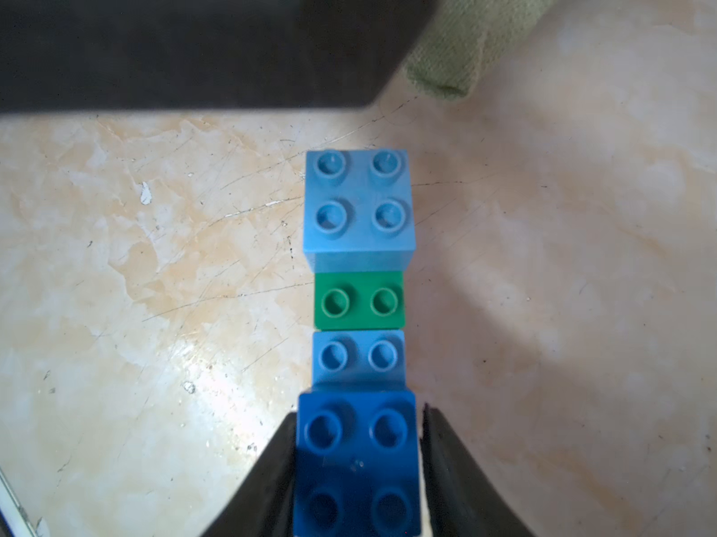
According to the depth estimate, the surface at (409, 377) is 0.175 metres from the camera.
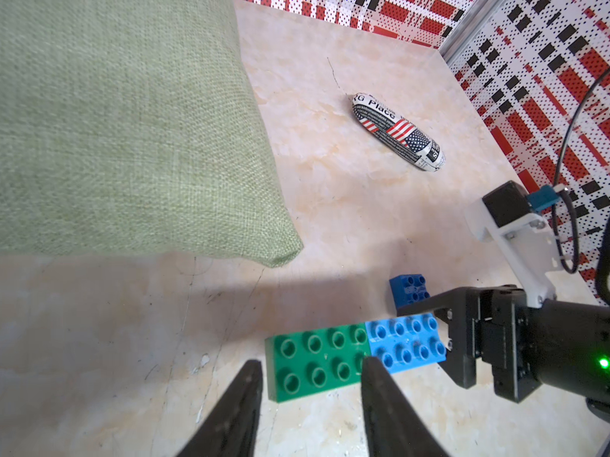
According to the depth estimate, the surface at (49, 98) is 0.101 metres from the camera.
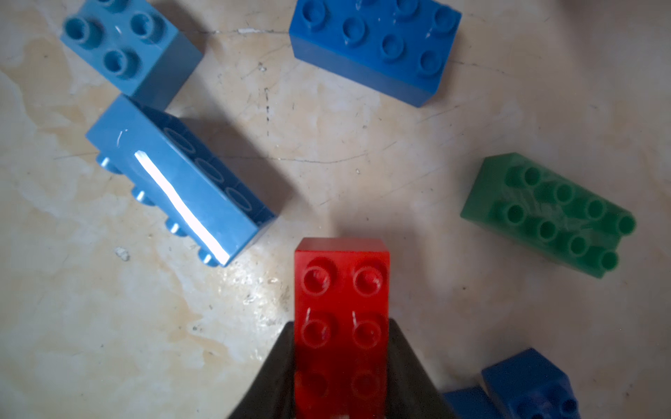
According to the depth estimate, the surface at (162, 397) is 0.120 metres from the camera.
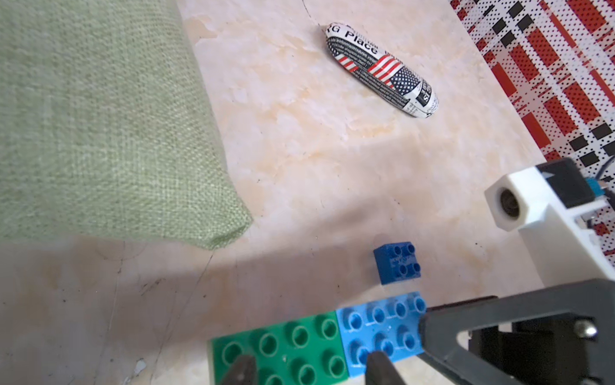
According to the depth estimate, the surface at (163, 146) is 0.115 metres from the camera.
